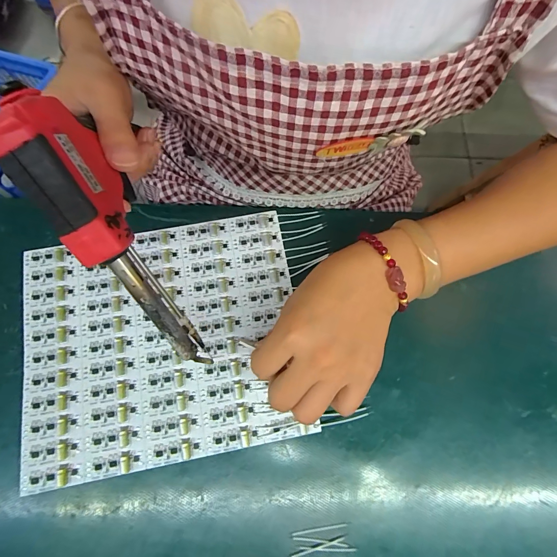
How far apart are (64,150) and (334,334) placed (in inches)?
7.07

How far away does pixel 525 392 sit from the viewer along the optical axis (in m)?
0.271

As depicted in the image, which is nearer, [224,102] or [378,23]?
[378,23]

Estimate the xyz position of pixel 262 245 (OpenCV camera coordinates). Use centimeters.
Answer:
(-1.4, -3.1, 29.5)

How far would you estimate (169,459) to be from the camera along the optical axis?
247 mm

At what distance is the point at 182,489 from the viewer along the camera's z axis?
0.243 m

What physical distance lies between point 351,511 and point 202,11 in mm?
352

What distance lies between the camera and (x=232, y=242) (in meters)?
0.296

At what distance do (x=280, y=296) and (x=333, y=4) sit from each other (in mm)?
198

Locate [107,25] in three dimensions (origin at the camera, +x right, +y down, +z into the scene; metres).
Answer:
(-0.101, -0.149, 0.187)

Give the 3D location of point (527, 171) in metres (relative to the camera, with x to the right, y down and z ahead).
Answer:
(0.183, -0.079, 0.233)

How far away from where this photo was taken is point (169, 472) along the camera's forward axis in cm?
24.6

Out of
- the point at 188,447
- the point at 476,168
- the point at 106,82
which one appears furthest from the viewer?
the point at 476,168

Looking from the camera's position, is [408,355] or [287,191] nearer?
[408,355]

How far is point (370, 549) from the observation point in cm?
23.8

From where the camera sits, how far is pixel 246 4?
6.97 inches

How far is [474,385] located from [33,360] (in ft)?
1.217

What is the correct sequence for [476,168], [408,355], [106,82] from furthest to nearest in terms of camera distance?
[476,168] > [408,355] > [106,82]

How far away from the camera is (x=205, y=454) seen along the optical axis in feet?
0.819

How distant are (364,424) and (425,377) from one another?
66 mm

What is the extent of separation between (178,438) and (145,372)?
0.195 ft

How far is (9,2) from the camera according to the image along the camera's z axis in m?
1.199

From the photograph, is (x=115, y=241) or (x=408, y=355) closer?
(x=115, y=241)
